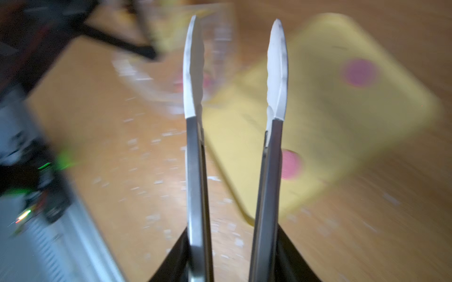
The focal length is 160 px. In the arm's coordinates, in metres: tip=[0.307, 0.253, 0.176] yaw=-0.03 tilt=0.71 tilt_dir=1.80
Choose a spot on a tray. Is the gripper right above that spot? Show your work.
Tray: at (342, 127)
Where the gripper would land: (229, 229)
Gap right in the image ≈ 0.137 m
Gap up in the image ≈ 0.099 m
Image right, in the arm's axes = (cos(yaw), sin(yaw)) = (cos(-0.03), sin(-0.03)) = (1.000, -0.030)
Image up, in the arm's axes = (-sin(yaw), cos(yaw)) = (0.030, 1.000)
Move = gap right · image right + gap up · image up = 0.137 · (1.000, -0.030) + 0.099 · (0.030, 1.000) = (0.140, 0.095) m
Goal = tip + move = (0.307, 0.253) + (0.140, 0.095) = (0.447, 0.348) m
Length of the move = √(0.140² + 0.095²) = 0.169 m
Lined up (within 0.02 m)? 0.169 ≥ 0.02, so no
